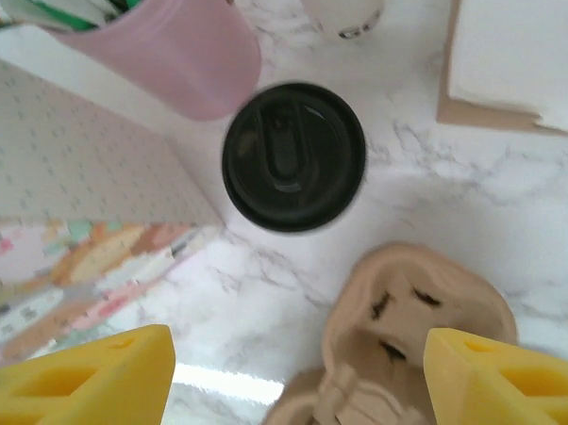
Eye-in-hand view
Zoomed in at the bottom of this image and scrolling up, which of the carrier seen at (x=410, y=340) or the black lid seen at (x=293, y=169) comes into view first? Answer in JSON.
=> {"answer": "the carrier"}
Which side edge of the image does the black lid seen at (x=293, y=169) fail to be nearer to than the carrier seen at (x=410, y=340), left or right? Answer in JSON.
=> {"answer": "right"}
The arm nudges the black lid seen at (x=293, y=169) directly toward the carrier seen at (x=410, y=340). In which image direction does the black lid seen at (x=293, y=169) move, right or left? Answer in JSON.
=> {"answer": "right"}
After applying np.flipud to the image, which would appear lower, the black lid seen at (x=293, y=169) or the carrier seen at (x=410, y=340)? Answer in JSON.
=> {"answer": "the black lid"}
